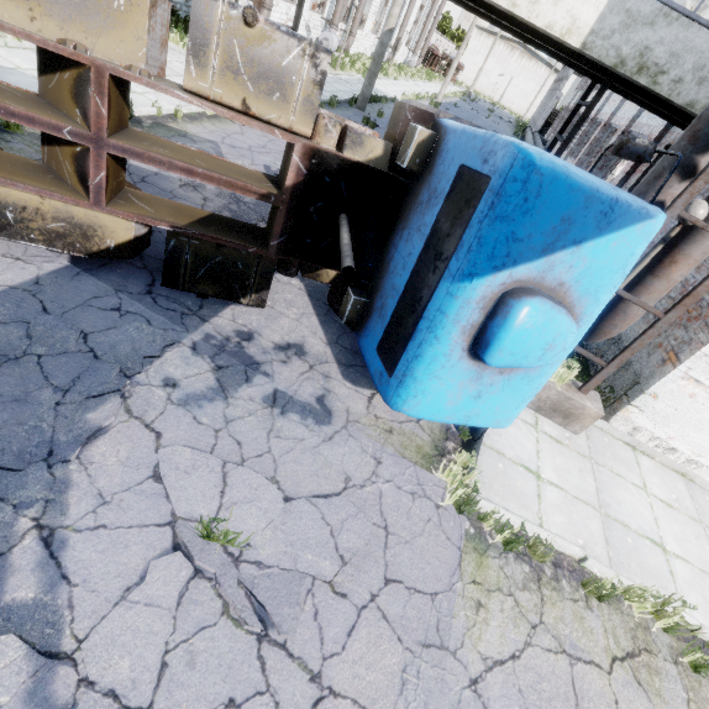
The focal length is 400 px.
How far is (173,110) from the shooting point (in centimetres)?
971

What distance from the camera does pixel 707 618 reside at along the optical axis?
4.80 m

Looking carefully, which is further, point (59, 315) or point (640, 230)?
point (59, 315)

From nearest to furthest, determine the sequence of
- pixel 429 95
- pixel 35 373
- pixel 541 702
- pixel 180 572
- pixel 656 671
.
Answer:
1. pixel 180 572
2. pixel 541 702
3. pixel 35 373
4. pixel 656 671
5. pixel 429 95

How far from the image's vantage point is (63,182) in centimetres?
460

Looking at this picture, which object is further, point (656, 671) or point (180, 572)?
point (656, 671)

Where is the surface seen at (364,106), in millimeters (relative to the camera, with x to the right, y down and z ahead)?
(501, -11697, 19192)

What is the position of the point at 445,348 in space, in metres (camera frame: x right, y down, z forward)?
(0.91, -0.05, 3.96)

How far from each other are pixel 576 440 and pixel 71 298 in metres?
7.47

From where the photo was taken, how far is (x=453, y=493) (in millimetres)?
4541

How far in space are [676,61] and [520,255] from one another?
740 centimetres

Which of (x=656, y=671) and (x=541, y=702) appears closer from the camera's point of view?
(x=541, y=702)

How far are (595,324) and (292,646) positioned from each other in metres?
6.58

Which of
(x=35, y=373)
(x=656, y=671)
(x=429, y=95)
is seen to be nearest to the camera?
(x=35, y=373)

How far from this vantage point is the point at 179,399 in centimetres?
416

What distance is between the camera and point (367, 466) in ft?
14.7

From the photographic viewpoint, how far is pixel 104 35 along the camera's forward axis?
3.90m

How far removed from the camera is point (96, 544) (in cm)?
297

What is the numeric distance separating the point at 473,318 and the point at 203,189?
6225mm

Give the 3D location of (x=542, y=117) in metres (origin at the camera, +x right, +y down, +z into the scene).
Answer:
(19.70, -24.61, 42.24)

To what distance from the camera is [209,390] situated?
438cm

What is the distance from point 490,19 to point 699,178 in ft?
27.3

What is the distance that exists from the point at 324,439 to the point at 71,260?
3.90m
